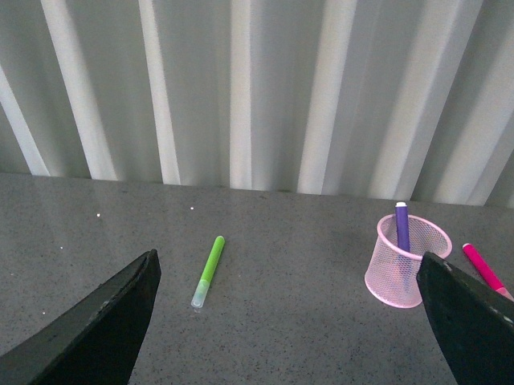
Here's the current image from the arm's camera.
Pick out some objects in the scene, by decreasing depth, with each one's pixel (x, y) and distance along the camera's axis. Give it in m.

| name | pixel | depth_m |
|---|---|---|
| pink marker | [483, 269] | 0.485 |
| purple marker | [402, 236] | 0.427 |
| green marker | [199, 296] | 0.419 |
| pink mesh pen holder | [390, 274] | 0.411 |

